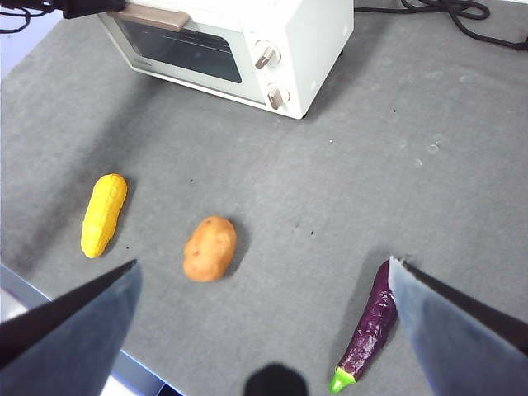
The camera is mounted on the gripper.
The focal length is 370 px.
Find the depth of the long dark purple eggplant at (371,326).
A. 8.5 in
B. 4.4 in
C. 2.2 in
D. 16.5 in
D

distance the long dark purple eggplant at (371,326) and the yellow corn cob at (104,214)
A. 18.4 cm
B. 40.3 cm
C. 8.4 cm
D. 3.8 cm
B

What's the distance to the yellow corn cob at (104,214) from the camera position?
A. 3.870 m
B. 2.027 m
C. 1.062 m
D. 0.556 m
D

